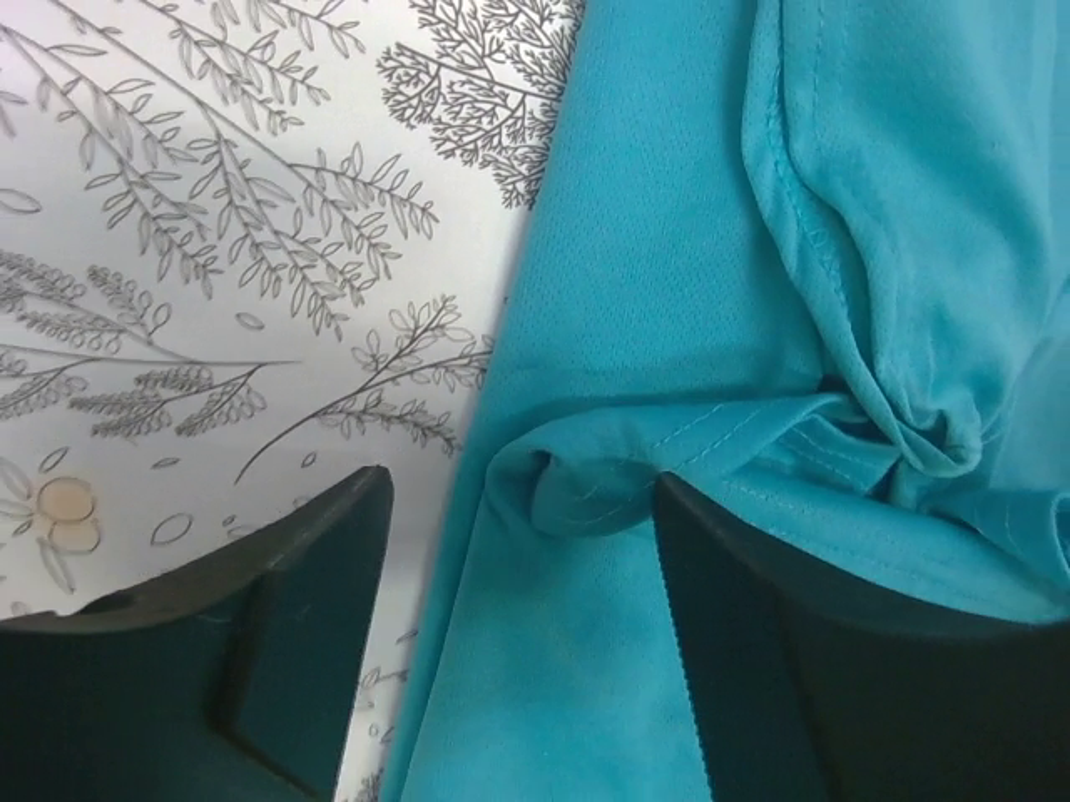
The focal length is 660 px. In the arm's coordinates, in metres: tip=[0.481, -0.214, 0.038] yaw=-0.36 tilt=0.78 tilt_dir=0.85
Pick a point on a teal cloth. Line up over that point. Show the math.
Teal cloth: at (789, 293)
Going straight down, the gripper lands at: (506, 478)
Error right in the picture ~ 0.073 m
Error up in the picture ~ 0.044 m
Picture right, in the arm's axes = (cos(yaw), sin(yaw)) = (cos(-0.36), sin(-0.36)) = (0.936, -0.352)
Picture up, in the arm's axes = (-sin(yaw), cos(yaw)) = (0.352, 0.936)
Move = error right * picture right + error up * picture up = 0.073 * (0.936, -0.352) + 0.044 * (0.352, 0.936) = (0.084, 0.015) m
Goal = tip + move = (0.481, -0.214) + (0.084, 0.015) = (0.565, -0.199) m
Length of the move = sqrt(0.084**2 + 0.015**2) = 0.085 m
Lined up before moving (within 0.02 m)? 0.085 >= 0.02, so no
